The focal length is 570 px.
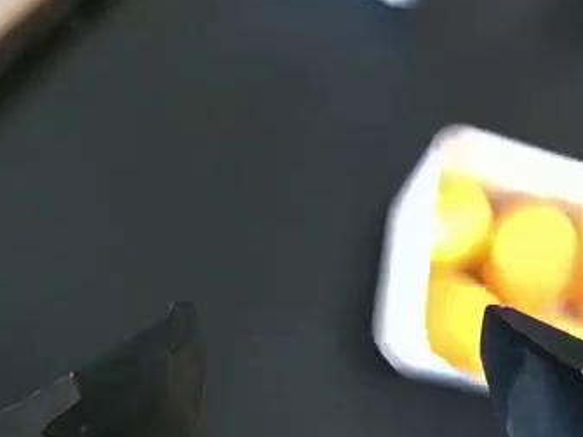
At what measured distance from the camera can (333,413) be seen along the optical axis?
13.34 inches

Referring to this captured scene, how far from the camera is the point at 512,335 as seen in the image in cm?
9.2

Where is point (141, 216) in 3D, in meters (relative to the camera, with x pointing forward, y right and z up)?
(0.355, -0.094, 0.001)

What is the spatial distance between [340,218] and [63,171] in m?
0.181

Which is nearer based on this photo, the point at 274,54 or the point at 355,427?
the point at 355,427

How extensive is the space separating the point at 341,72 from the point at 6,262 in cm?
26.3

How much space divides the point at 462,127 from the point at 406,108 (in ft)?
0.151

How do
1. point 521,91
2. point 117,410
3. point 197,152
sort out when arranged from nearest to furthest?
point 117,410, point 197,152, point 521,91

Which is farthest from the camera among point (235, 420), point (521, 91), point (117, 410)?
point (521, 91)

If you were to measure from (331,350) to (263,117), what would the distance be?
166mm

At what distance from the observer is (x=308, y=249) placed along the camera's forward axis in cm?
37.1

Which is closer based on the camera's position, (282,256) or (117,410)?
(117,410)

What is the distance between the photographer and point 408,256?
32.0cm

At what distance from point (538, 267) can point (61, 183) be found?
0.979 ft

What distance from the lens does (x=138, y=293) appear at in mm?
338

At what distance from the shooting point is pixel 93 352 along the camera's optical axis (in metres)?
0.322

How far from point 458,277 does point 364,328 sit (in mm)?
68

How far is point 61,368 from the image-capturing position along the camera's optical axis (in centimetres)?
31.5

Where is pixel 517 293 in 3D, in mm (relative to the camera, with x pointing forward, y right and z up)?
(340, 137, -46)

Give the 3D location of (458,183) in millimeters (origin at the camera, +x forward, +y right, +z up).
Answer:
(358, 106, 22)

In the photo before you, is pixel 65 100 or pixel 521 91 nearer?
pixel 65 100

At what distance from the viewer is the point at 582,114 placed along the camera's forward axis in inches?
18.22

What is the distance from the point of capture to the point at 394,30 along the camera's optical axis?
449 mm
